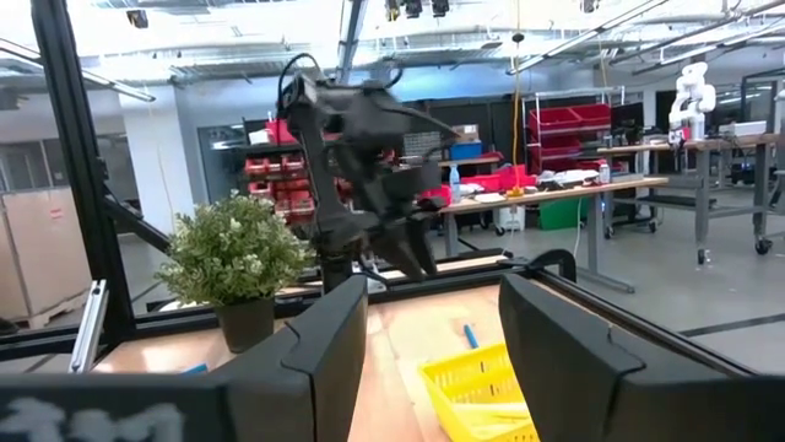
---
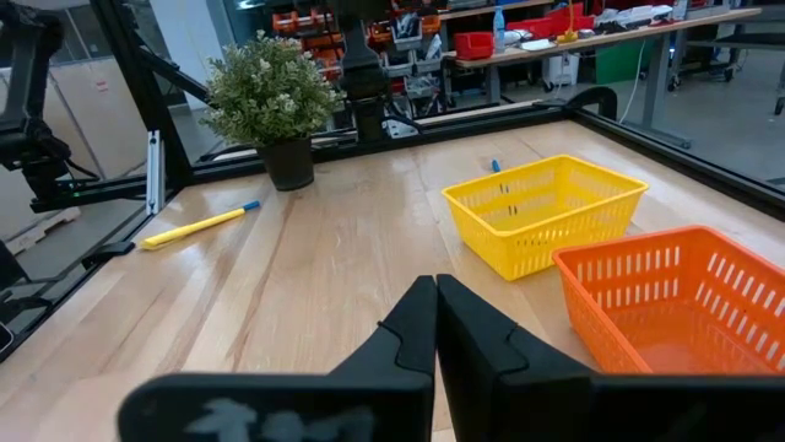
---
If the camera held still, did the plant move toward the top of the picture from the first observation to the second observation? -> yes
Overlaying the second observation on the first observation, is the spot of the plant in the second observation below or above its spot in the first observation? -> above
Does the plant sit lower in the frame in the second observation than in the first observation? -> no
